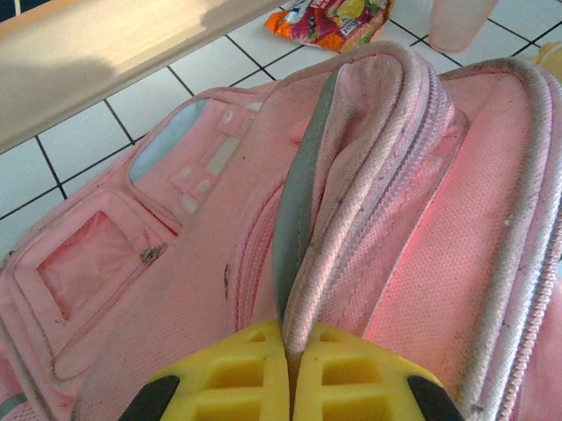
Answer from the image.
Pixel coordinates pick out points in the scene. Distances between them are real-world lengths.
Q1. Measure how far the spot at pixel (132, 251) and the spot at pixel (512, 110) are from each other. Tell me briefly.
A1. roughly 0.338 m

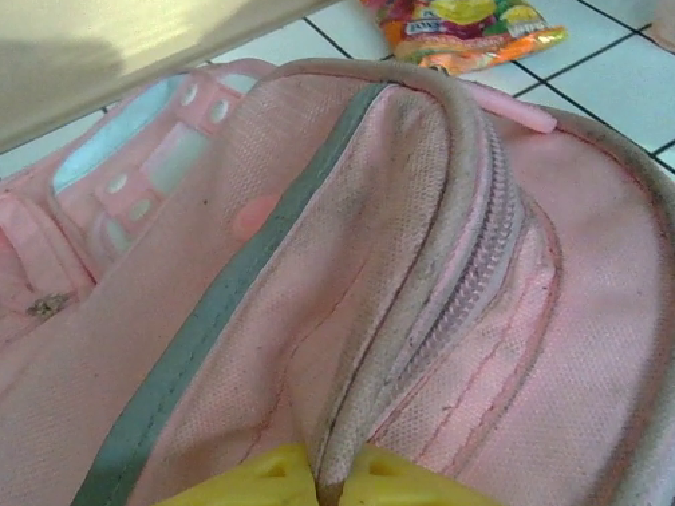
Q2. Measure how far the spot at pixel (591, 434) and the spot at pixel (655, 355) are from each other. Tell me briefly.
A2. roughly 0.021 m

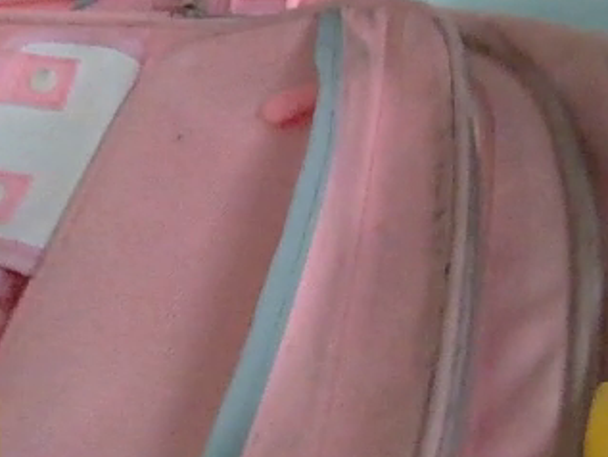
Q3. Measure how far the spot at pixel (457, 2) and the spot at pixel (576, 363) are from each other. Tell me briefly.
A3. roughly 0.240 m

